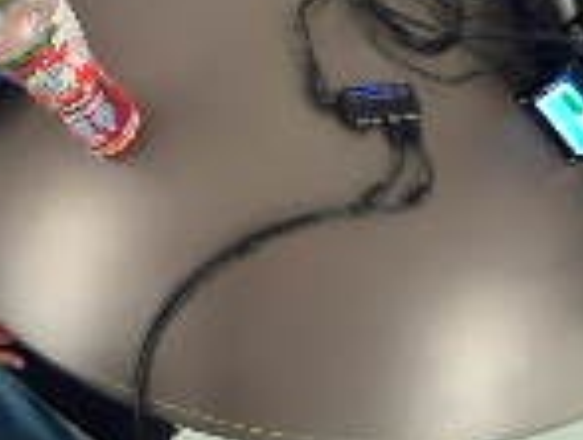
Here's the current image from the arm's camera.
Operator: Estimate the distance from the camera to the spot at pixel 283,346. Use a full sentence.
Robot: The spot at pixel 283,346 sits 25.8 centimeters from the camera.
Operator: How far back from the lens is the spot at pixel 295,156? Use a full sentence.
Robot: From where the picture was taken, the spot at pixel 295,156 is about 28.3 centimeters away.
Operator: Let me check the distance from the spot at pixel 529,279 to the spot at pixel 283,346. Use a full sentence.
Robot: Measured in 3D, the distance from the spot at pixel 529,279 to the spot at pixel 283,346 is 26.8 centimeters.
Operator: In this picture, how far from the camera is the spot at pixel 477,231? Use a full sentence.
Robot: Relative to the camera, the spot at pixel 477,231 sits at a depth of 28.1 centimeters.
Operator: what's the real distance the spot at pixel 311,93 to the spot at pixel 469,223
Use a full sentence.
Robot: A straight line from the spot at pixel 311,93 to the spot at pixel 469,223 would be 21.9 centimeters long.
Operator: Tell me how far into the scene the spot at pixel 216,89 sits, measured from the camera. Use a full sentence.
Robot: In camera coordinates, the spot at pixel 216,89 has a depth of 29.5 centimeters.
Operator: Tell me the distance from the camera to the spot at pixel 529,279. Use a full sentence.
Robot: The distance from the camera to the spot at pixel 529,279 is 27.4 centimeters.
